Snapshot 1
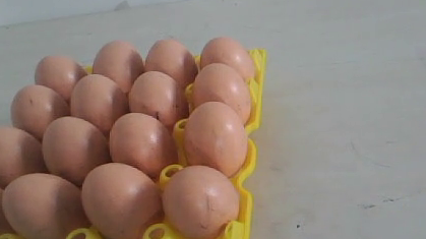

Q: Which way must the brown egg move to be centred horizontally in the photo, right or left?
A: right
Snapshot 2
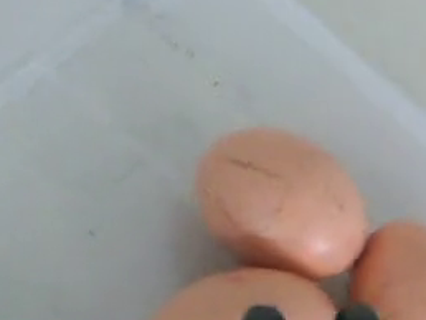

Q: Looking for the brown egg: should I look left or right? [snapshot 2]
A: right
